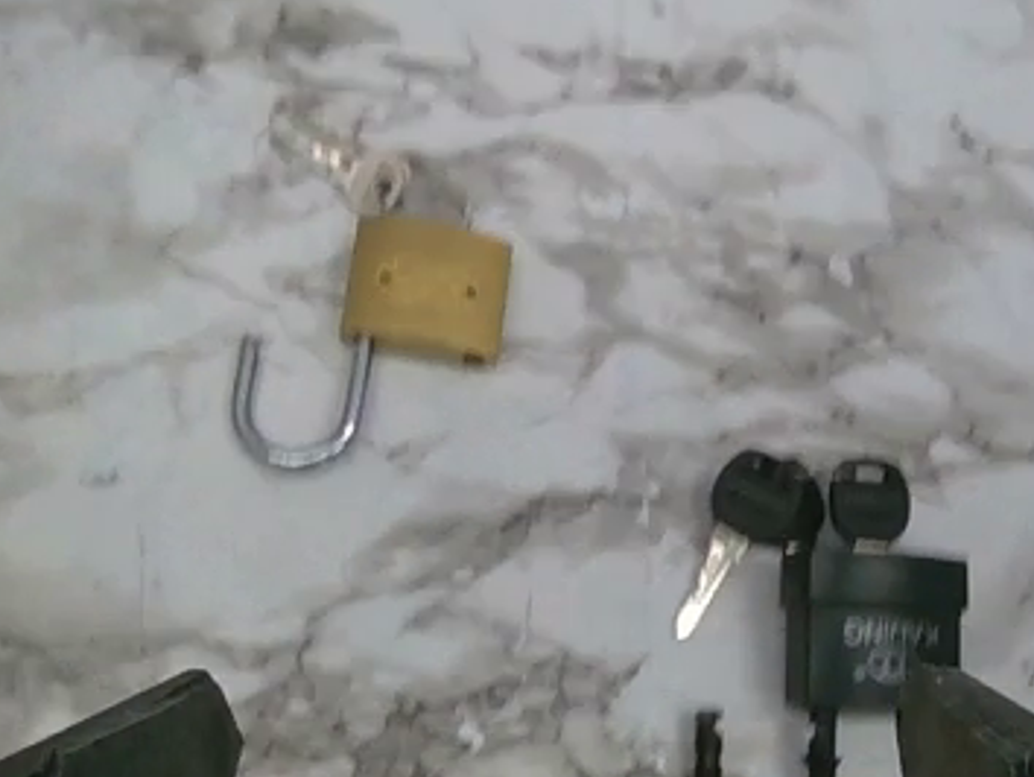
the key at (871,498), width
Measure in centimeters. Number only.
2.6
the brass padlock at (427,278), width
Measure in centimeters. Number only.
4.7
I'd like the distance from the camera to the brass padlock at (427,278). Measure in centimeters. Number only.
34.4
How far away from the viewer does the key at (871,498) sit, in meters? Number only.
0.353
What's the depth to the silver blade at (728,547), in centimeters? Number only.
36.3
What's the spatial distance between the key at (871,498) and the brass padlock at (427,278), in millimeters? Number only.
151
